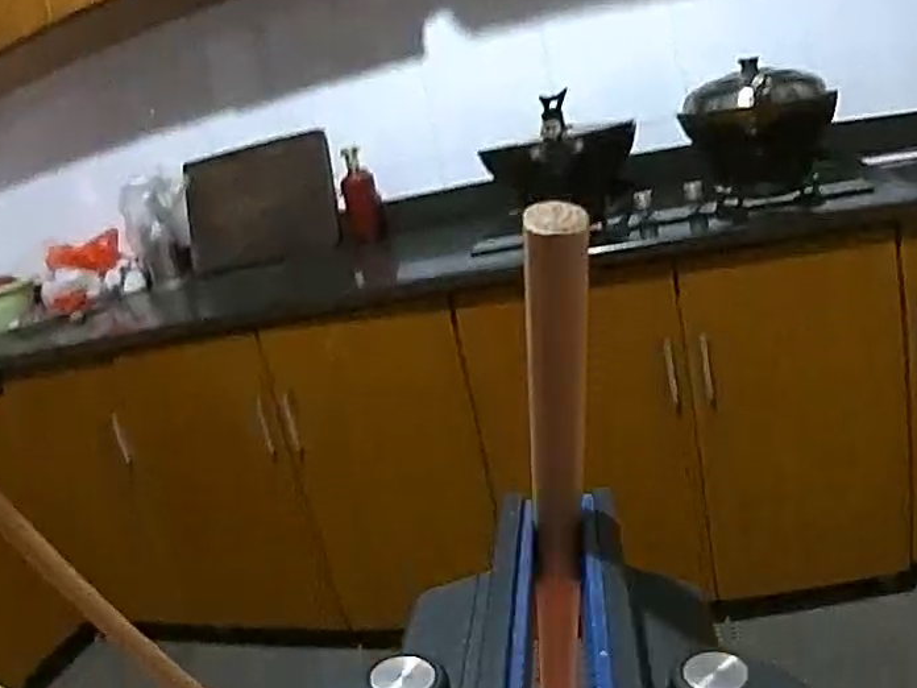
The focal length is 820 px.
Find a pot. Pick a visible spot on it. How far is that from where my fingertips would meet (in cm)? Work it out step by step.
Where the fingertips would meet: pixel (565, 536), depth ≈ 12.9 cm
Pot: pixel (760, 124), depth ≈ 144.7 cm
Forward = object depth - fingertip depth = 144.7 - 12.9 = 131.8 cm
Right of the fingertips ≈ 37.2 cm
Down from the fingertips ≈ -38.2 cm
Distance = √(forward² + right² + down²) = √(131.8² + 37.2² + (-38.2)²) = 142.2 cm
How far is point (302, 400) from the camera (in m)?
1.455
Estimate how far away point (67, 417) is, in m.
1.548
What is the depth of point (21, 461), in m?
1.604
